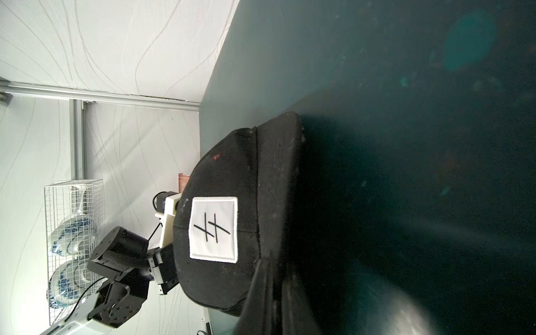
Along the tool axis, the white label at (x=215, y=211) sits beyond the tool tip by 5 centimeters.
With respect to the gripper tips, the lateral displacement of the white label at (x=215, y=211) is 5 centimeters to the left.
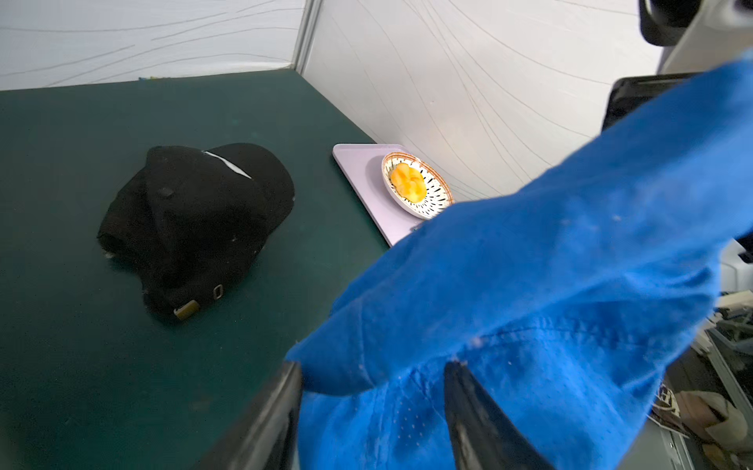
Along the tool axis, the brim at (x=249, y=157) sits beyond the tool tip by 37 centimeters.
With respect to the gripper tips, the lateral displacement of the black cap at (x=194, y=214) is 20 centimeters to the left.
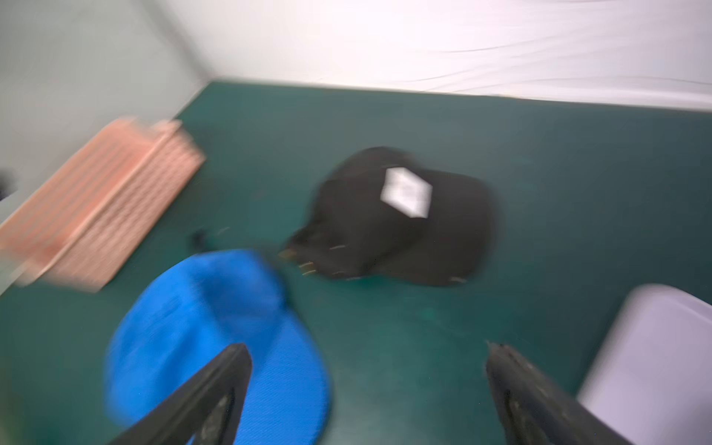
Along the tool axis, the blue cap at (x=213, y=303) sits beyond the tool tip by 16 centimeters.
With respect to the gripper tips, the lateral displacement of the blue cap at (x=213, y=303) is 19 centimeters to the left.
